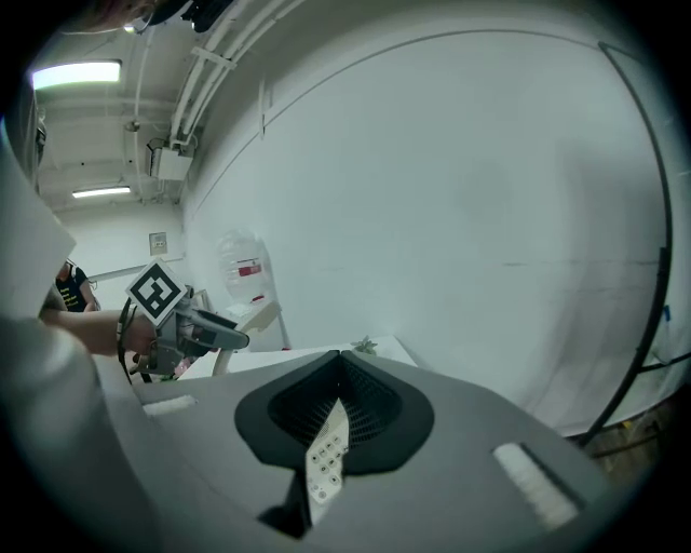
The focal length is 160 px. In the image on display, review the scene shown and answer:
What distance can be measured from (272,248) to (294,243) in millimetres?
221

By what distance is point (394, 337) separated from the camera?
25.49 inches

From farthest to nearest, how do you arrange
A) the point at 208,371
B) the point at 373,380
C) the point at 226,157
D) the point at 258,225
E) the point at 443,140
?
the point at 226,157
the point at 258,225
the point at 208,371
the point at 443,140
the point at 373,380

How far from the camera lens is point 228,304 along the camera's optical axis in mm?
1709

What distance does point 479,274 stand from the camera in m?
0.452

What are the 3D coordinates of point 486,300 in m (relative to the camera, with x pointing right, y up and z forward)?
(0.483, -0.094, 0.449)

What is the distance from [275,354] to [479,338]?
2.601 feet

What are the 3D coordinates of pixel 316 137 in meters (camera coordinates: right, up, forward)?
(-0.138, 0.679, 0.675)

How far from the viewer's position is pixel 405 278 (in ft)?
1.954

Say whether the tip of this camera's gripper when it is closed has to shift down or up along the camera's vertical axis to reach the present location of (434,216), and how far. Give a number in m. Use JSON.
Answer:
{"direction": "up", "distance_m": 0.245}

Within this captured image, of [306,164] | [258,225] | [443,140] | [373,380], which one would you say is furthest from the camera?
[258,225]

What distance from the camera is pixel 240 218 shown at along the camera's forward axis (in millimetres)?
1192

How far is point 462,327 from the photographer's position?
50.6cm

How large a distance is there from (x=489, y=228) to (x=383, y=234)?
14.55 inches

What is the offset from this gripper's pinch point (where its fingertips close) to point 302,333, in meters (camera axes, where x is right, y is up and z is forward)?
(-0.260, -0.333, 0.889)

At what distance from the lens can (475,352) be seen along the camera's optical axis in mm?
486

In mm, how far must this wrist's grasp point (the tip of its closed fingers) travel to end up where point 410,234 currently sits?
546

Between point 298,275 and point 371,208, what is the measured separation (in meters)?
0.545

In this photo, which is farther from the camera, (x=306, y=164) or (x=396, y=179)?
(x=306, y=164)

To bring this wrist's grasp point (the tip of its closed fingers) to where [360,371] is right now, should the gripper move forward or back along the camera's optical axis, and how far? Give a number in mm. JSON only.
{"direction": "back", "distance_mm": 22}

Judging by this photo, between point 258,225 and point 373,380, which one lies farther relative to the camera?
point 258,225

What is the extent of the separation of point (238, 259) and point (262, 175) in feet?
1.935

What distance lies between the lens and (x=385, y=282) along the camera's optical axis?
64.1 centimetres

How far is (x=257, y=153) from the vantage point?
3.110ft

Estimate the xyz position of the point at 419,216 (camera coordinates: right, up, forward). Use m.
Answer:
(0.262, 0.198, 0.525)

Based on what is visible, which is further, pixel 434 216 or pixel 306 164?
pixel 306 164

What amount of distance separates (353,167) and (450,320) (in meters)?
0.713
